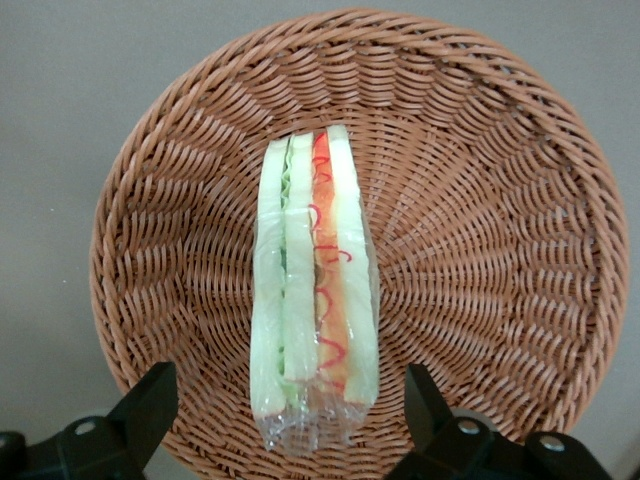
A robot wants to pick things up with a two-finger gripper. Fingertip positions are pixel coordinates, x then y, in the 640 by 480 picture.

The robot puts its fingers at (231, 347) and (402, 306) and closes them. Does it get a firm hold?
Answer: Yes

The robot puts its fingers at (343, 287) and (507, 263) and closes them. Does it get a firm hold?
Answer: No

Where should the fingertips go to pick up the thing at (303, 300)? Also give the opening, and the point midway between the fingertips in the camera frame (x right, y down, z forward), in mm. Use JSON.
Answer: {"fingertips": [[229, 305], [401, 294]], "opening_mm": 74, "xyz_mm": [-3, 24, 166]}

